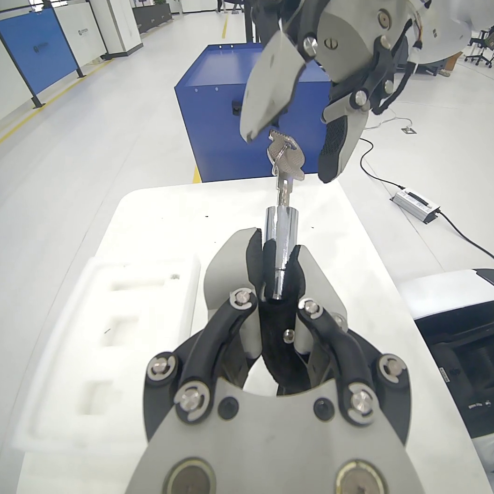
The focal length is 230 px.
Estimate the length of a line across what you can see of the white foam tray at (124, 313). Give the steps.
True span: about 28.3 cm
Edges: (73, 452), (148, 262)
Span in the image = sqrt((148 - 73)^2 + (452 - 262)^2) = 204 px
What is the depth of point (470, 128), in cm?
228.3
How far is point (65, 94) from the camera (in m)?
3.065
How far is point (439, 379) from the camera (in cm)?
31.6
